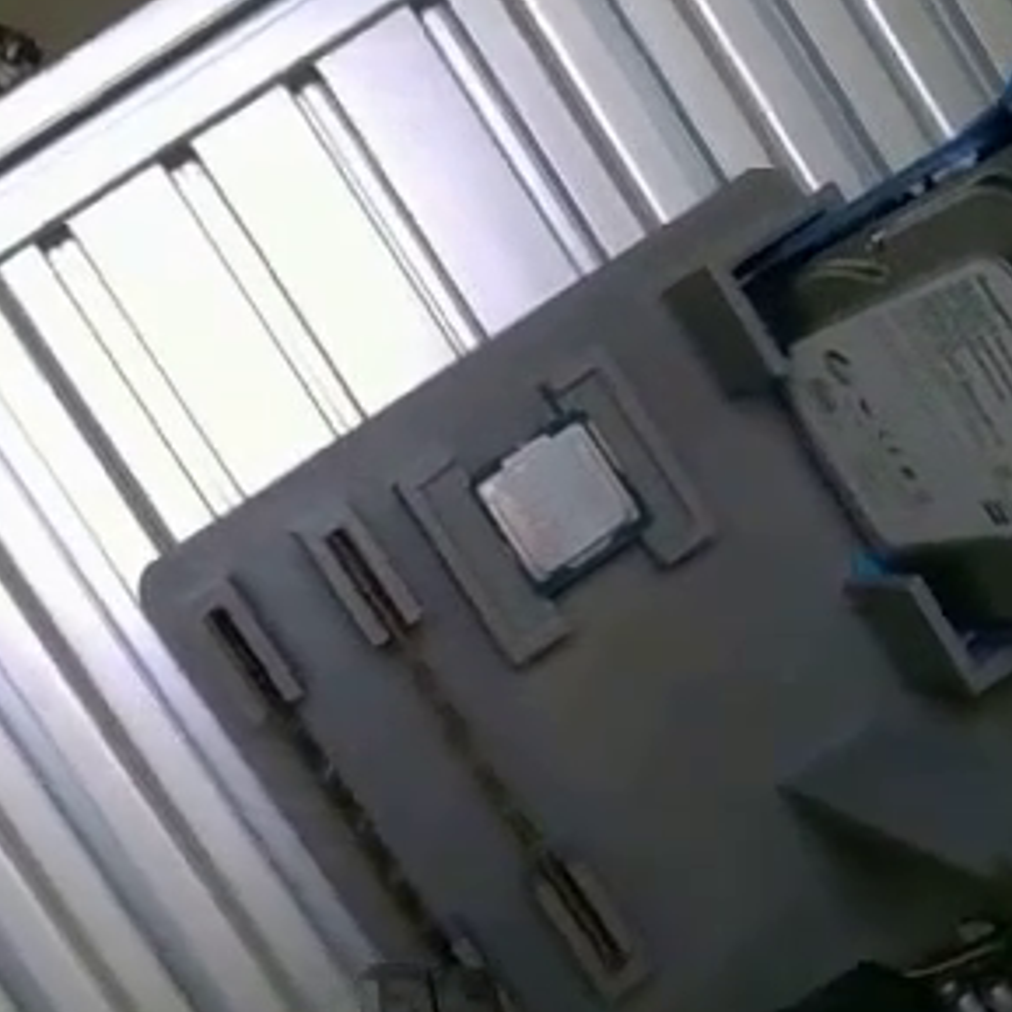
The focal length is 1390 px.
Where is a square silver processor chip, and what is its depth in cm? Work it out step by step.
Location: (555, 495)
Edges: (522, 445), (597, 558)
Apparent size = sqrt((597 - 522)^2 + (558 - 445)^2) = 136 px
Physical size: about 3.5 cm
Distance from the camera = focal length * physical size / apparent size = 1390 * 3.5 / 136 = 35.8 cm
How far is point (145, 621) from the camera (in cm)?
37.3
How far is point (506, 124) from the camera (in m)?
0.370
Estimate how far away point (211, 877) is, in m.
0.378
